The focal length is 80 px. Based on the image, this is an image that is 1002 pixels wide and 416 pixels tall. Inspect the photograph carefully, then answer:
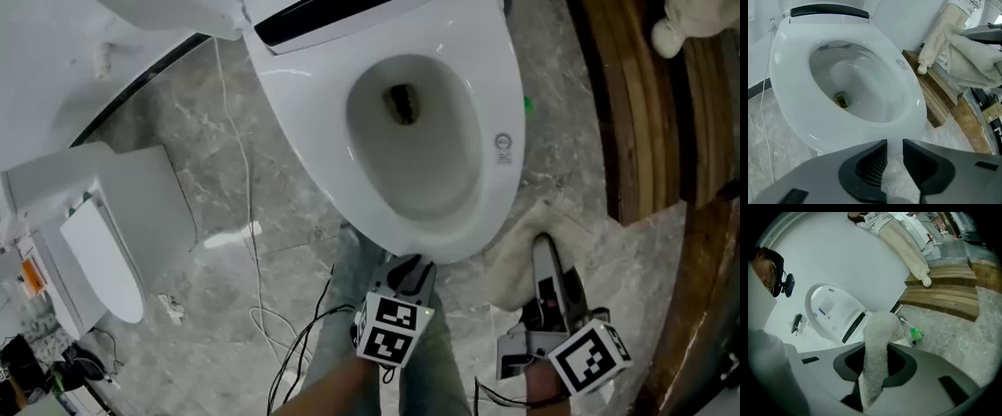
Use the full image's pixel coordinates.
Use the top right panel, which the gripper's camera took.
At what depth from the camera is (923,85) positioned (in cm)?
84.8

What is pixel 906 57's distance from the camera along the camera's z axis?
3.386ft

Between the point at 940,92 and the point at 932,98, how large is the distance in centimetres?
18.0

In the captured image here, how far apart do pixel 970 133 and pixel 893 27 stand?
171.7cm

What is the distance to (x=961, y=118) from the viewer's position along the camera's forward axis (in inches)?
31.01

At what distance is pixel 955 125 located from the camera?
0.819 meters

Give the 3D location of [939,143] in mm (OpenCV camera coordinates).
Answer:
(596, 412, 617)

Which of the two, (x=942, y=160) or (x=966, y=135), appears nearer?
(x=942, y=160)

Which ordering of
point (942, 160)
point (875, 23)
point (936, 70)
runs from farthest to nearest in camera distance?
point (936, 70) → point (875, 23) → point (942, 160)

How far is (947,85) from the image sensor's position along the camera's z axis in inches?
34.59

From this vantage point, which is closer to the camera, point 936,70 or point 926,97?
point 926,97

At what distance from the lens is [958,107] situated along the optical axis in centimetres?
78.7

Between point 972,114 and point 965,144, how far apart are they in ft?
1.470

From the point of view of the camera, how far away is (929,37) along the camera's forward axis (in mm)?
663

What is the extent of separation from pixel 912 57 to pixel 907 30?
348 millimetres

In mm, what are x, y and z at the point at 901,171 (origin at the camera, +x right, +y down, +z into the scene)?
(152, 458, 446)

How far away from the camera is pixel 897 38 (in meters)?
0.809

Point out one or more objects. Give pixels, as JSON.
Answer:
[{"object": "cloth", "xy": [975, 63]}]
